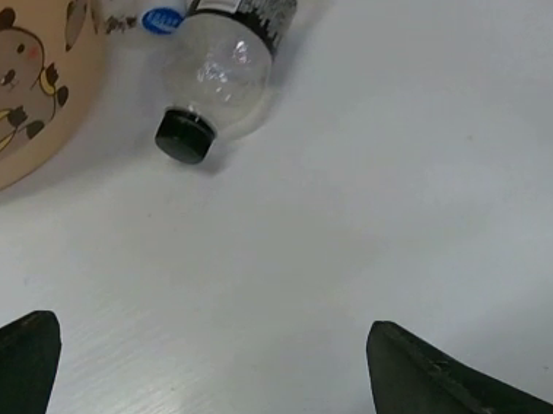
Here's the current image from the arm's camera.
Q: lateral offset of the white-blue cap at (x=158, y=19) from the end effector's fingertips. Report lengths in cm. 4.0 cm to the left.
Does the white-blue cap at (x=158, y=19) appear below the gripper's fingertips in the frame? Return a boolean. False.
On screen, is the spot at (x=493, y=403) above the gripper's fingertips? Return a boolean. False.
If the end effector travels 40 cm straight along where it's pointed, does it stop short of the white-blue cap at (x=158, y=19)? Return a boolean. False
